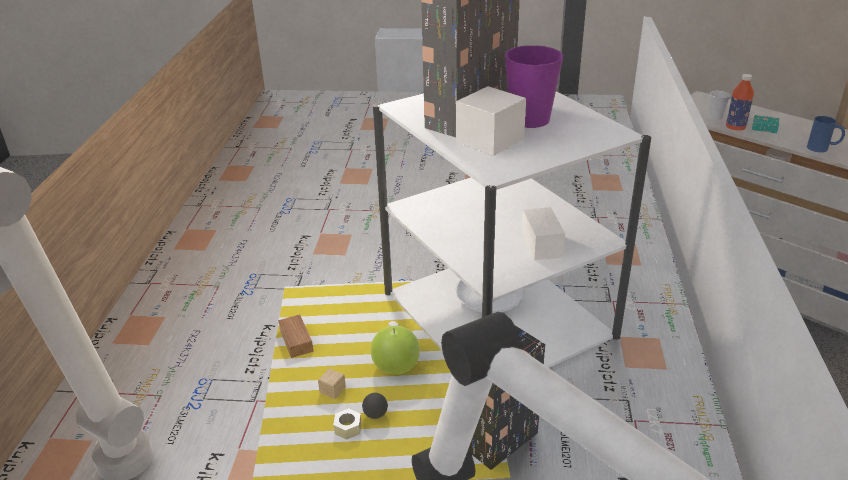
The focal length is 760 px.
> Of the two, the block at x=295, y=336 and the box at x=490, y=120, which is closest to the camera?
box
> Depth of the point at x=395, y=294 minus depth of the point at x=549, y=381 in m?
0.76
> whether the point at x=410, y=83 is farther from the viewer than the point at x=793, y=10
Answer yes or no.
no
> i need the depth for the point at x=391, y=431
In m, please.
1.16
